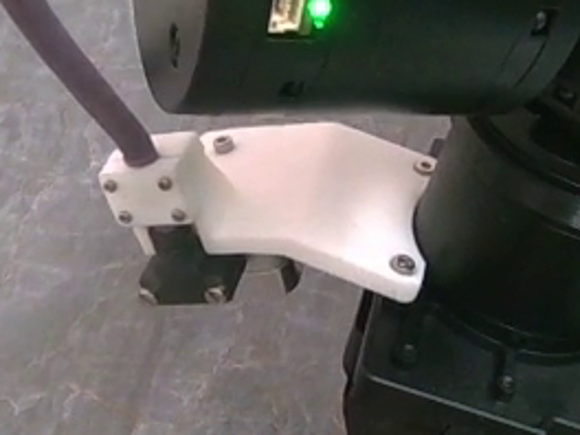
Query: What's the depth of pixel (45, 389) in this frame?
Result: It's roughly 14 in from the lens.
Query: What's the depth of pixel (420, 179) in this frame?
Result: It's roughly 8 in from the lens.
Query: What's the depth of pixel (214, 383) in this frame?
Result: It's roughly 14 in from the lens.
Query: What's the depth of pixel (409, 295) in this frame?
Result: It's roughly 7 in from the lens.
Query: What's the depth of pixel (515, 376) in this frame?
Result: It's roughly 7 in from the lens.
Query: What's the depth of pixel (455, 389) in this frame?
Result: It's roughly 7 in from the lens.
